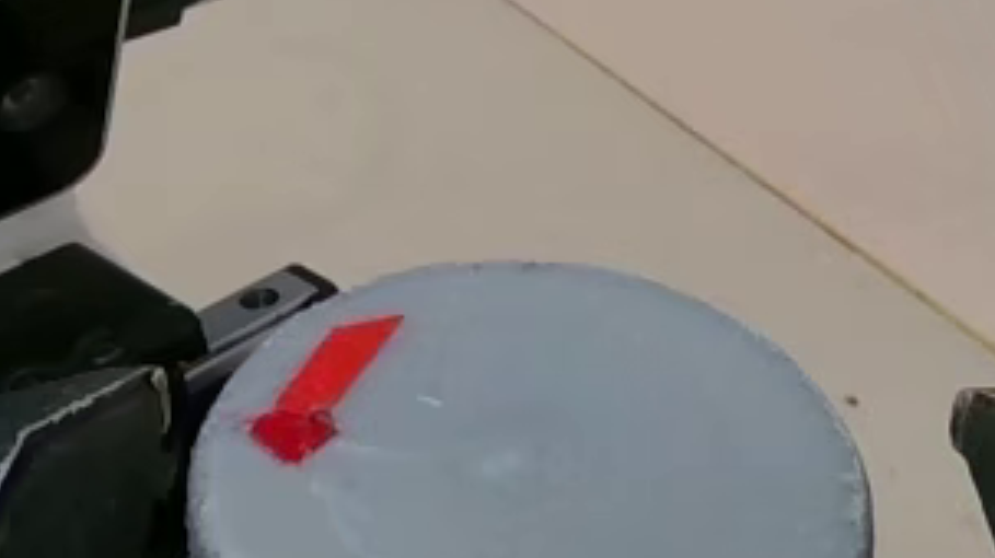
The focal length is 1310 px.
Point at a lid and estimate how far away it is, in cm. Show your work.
Position in the image: (536, 516)
Endpoints: (192, 546), (868, 546)
Size in the image = 868 − 192 = 676 px
Actual size ≈ 4.8 cm
Distance = focal length × actual size ÷ size in the image = 1310 × 4.8 ÷ 676 = 9.3 cm
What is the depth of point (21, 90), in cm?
14.3
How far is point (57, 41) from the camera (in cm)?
14.2
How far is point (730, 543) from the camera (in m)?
0.093
